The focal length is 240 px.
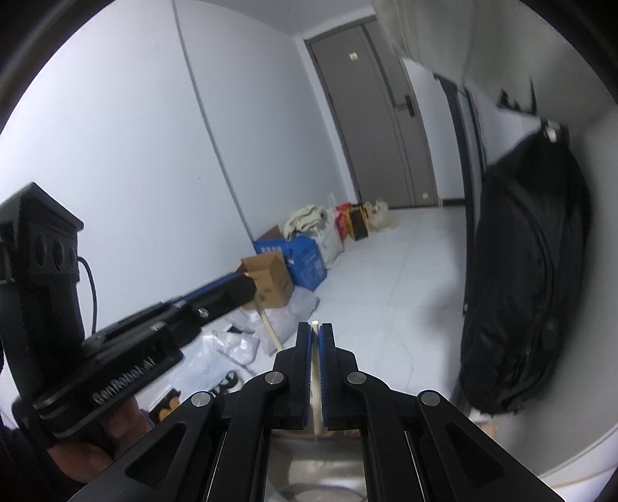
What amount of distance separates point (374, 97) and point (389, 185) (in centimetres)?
89.9

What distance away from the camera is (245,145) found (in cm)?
127.5

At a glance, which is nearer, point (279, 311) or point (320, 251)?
point (279, 311)

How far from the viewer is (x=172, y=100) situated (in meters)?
0.82

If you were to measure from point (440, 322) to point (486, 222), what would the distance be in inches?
29.70

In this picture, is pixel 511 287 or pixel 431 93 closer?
pixel 511 287

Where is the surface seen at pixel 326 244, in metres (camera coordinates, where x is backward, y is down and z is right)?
(-1.513, -0.151, 0.064)

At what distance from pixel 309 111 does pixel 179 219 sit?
158.5 cm

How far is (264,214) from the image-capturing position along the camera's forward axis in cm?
144.2

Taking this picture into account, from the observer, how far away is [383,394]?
71 mm

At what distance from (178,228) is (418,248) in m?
1.42

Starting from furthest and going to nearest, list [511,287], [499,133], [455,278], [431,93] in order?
[431,93]
[455,278]
[499,133]
[511,287]

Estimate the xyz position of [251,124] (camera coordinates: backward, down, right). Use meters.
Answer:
(-1.297, -0.927, -0.419)

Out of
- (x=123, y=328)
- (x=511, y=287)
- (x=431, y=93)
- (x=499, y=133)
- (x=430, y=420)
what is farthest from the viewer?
(x=431, y=93)

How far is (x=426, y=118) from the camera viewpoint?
161.1cm

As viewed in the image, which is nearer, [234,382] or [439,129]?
[234,382]

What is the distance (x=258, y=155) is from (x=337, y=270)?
0.92 metres

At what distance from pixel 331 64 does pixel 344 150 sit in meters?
0.94

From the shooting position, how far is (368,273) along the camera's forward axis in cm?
142.1

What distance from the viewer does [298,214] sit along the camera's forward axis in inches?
57.23

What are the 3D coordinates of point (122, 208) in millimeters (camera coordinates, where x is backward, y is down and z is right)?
(-721, -247, -801)

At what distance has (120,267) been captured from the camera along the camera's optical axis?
729mm

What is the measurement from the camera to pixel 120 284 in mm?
728

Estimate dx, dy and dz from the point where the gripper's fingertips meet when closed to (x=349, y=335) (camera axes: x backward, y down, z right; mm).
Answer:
(-899, 263, 149)

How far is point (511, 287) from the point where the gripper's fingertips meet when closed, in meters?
0.21

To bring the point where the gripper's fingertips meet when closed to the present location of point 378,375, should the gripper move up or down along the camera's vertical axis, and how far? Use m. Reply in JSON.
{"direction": "down", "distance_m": 0.362}

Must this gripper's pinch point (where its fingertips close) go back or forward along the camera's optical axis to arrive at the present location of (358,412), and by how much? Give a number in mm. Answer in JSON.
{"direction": "back", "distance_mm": 61}
